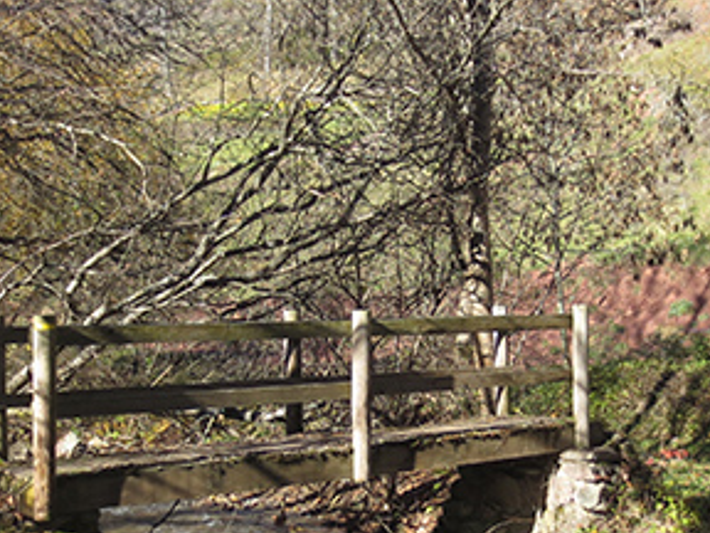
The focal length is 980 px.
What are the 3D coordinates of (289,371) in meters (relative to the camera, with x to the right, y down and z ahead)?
(-0.59, 0.96, 8.97)

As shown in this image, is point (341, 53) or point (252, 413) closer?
point (341, 53)

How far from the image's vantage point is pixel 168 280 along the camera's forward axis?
8.53 meters

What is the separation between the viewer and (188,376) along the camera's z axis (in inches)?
451

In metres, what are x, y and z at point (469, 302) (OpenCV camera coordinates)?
(1.21, 0.38, 10.27)

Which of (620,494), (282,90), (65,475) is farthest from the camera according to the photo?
(282,90)

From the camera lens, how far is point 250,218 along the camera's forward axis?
879cm

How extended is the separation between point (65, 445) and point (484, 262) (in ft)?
17.4

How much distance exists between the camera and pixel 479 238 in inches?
402

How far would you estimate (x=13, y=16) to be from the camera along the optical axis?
28.2 ft

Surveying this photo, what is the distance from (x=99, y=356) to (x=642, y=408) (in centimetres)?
692

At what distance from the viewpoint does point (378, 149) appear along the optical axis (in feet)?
30.6

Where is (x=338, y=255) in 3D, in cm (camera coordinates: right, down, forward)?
(-15, -10, 946)

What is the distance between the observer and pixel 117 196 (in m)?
9.98

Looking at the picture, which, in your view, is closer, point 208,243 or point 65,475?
point 65,475

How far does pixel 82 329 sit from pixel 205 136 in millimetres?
4880

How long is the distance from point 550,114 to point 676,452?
14.0ft

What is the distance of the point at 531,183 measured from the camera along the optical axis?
37.3ft

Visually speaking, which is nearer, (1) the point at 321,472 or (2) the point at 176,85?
(1) the point at 321,472

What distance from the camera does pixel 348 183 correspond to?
9169 mm

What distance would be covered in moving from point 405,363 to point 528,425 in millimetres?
2415

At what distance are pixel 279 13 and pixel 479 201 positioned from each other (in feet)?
10.0

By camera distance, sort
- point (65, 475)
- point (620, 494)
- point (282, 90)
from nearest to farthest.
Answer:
point (65, 475) < point (620, 494) < point (282, 90)
